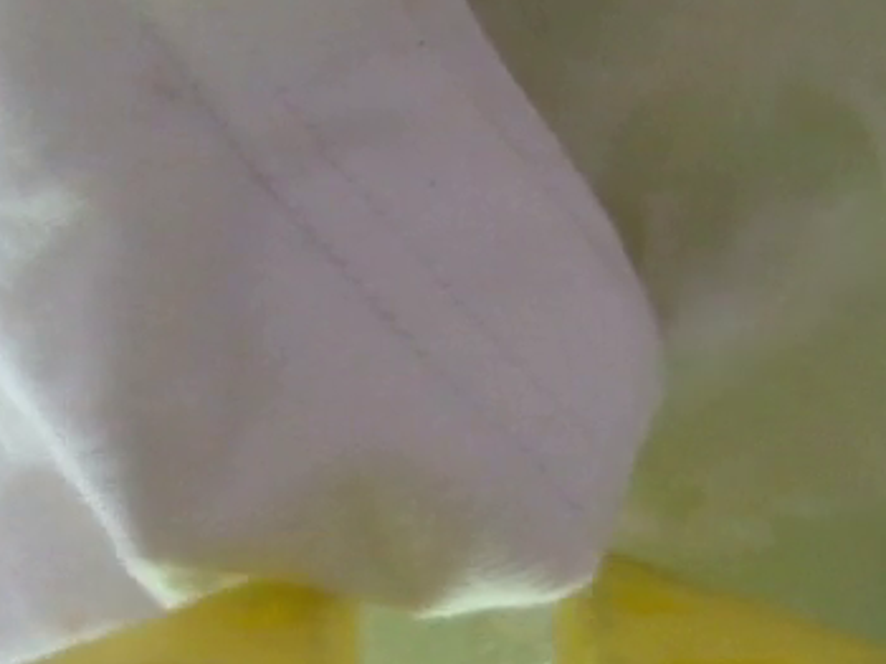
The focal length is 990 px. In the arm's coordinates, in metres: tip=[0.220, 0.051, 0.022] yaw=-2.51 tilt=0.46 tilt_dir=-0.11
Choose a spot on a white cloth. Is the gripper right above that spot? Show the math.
White cloth: pixel (112, 236)
Where the gripper would land: (456, 601)
Gap right in the picture ≈ -0.031 m
Gap up in the picture ≈ 0.035 m
Picture right, in the arm's axes = (cos(yaw), sin(yaw)) = (cos(-2.51), sin(-2.51)) = (-0.807, -0.590)
Picture up, in the arm's axes = (-sin(yaw), cos(yaw)) = (0.590, -0.807)
Move = gap right × picture right + gap up × picture up = -0.031 × (-0.807, -0.590) + 0.035 × (0.590, -0.807) = (0.046, -0.010) m
New position = tip + move = (0.220, 0.051) + (0.046, -0.010) = (0.266, 0.041) m
Distance to move = √(0.046² + (-0.010)²) = 0.047 m
Lined up (within 0.02 m)? 0.047 ≥ 0.02, so no
